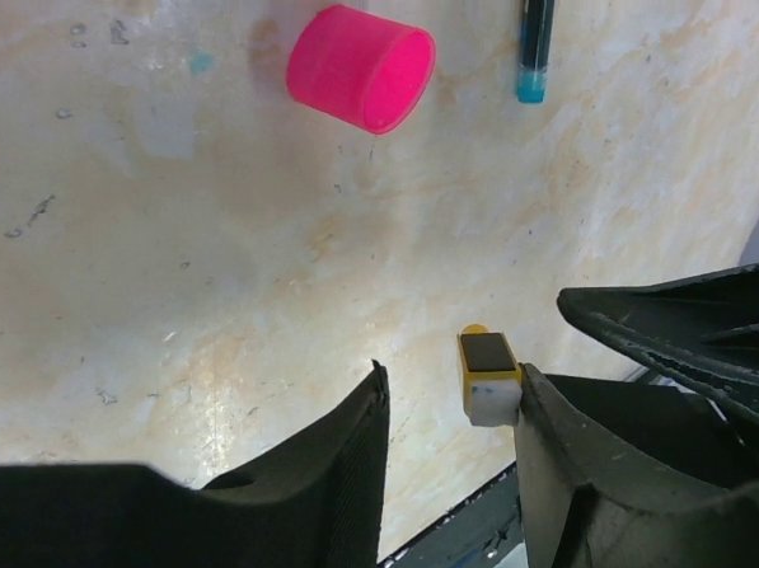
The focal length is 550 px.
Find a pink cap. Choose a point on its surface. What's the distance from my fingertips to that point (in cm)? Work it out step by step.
Where the fingertips would meet: at (455, 376), depth ≈ 14.9 cm
Pink cap: at (361, 60), depth ≈ 12.0 cm
Forward = object depth − fingertip depth = 12.0 − 14.9 = -2.9 cm
Right of the fingertips ≈ -2.1 cm
Down from the fingertips ≈ -7.3 cm
Straight-line distance = √(forward² + right² + down²) = √((-2.9)² + (-2.1)² + (-7.3)²) = 8.1 cm
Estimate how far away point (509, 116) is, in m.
0.203
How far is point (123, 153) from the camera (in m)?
0.117
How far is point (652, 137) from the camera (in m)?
0.298
